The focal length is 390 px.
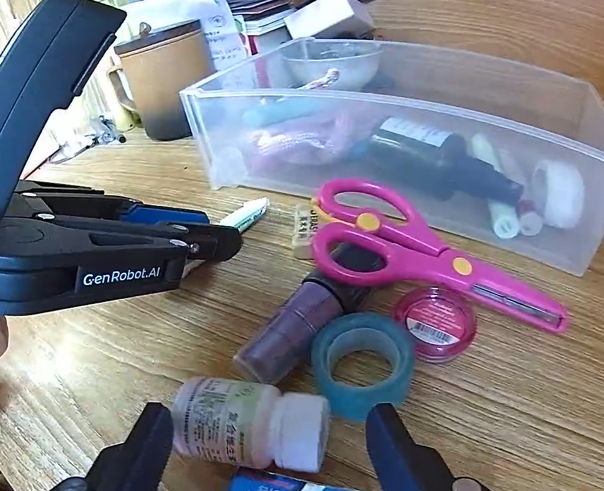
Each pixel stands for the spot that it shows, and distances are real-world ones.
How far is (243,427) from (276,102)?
0.548 feet

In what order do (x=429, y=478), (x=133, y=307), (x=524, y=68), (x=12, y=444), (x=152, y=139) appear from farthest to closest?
(x=152, y=139) > (x=524, y=68) > (x=133, y=307) > (x=12, y=444) > (x=429, y=478)

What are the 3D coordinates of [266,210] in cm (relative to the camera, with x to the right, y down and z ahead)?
(-2.2, -2.2, 24.7)

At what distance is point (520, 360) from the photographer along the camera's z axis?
0.143 metres

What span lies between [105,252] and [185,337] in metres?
0.076

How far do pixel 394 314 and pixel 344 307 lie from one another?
0.073 ft

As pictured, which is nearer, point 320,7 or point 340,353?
point 340,353

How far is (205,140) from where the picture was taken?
25.3 centimetres

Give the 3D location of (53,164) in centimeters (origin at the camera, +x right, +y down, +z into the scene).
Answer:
(-30.7, -11.7, 41.3)

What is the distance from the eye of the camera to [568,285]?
0.171 meters

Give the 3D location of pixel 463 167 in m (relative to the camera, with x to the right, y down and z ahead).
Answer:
(0.079, -0.041, 0.178)

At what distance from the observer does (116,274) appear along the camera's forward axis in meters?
0.117

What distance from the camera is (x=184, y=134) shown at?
36.9 centimetres

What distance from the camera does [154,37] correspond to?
299 mm

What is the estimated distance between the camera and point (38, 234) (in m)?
0.104

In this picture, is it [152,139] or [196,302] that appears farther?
[152,139]

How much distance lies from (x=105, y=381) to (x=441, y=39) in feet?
1.433

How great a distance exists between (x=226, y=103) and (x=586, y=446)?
0.822 feet

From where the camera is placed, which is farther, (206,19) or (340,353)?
(206,19)

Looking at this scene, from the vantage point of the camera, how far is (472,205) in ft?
0.622

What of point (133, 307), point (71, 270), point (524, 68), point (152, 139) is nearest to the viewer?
point (71, 270)

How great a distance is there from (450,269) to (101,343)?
17.2 cm

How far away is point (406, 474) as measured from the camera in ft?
0.248
